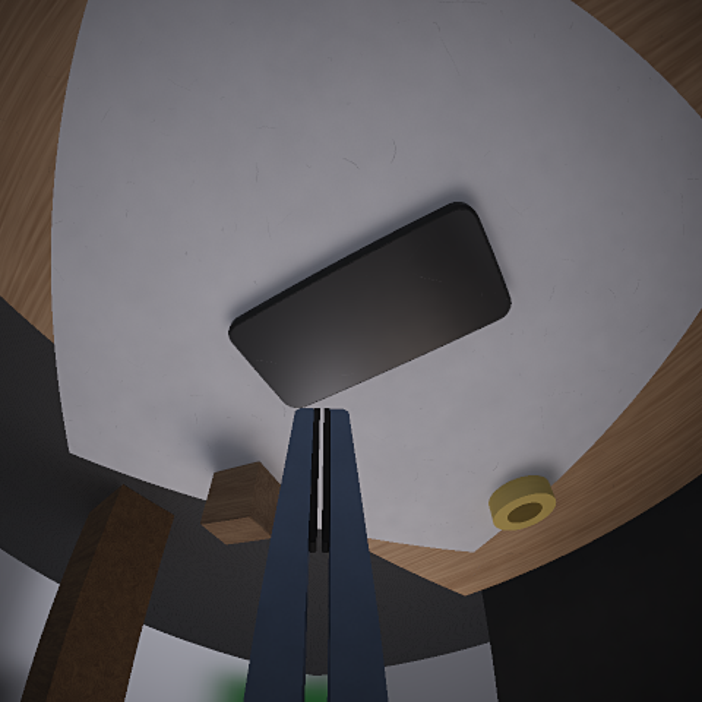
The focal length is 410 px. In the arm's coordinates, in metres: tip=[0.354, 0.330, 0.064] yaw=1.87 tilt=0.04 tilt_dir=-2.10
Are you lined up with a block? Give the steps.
Block: pixel (242, 503)
Where the gripper would land: (330, 275)
Gap right in the image: about -0.056 m
Gap up in the image: about -0.154 m
Image right, in the arm's axes = (cos(yaw), sin(yaw)) = (cos(1.87), sin(1.87)) = (-0.295, 0.956)
Image up, in the arm's axes = (-sin(yaw), cos(yaw)) = (-0.956, -0.295)
Move = gap right * image right + gap up * image up = -0.056 * (-0.295, 0.956) + (-0.154) * (-0.956, -0.295) = (0.164, -0.008) m
New position = tip + move = (0.354, 0.330) + (0.164, -0.008) = (0.518, 0.322) m
Length of the move = sqrt(0.164^2 + (-0.008)^2) = 0.164 m
Lined up (within 0.02 m)? 0.164 >= 0.02, so no
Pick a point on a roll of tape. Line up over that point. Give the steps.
Roll of tape: pixel (518, 496)
Where the gripper would land: (330, 275)
Gap right in the image: about 0.155 m
Gap up in the image: about -0.172 m
Image right, in the arm's axes = (cos(yaw), sin(yaw)) = (cos(1.87), sin(1.87)) = (-0.295, 0.956)
Image up, in the arm's axes = (-sin(yaw), cos(yaw)) = (-0.956, -0.295)
Move = gap right * image right + gap up * image up = 0.155 * (-0.295, 0.956) + (-0.172) * (-0.956, -0.295) = (0.119, 0.199) m
New position = tip + move = (0.354, 0.330) + (0.119, 0.199) = (0.473, 0.529) m
Length of the move = sqrt(0.119^2 + 0.199^2) = 0.232 m
Lined up before the move (within 0.02 m)? 0.232 >= 0.02, so no
